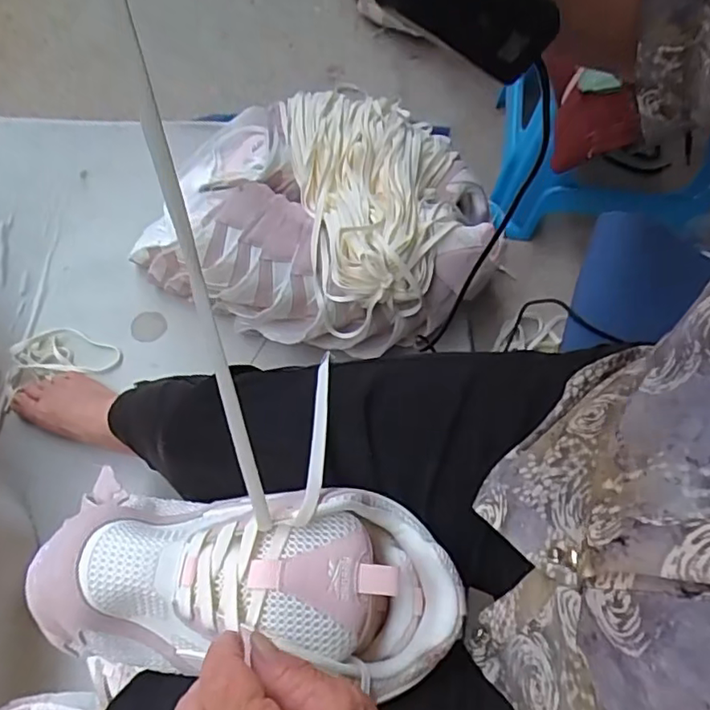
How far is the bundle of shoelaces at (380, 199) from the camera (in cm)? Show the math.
Edges: (301, 93), (352, 337)
Physical size ≈ 30.7 cm
Size in the image = √((352 − 301)² + (337 − 93)²) = 249 px
Focal length ≈ 590 px
Distance = focal length × physical size ÷ size in the image = 590 × 30.7 ÷ 249 = 72.7 cm
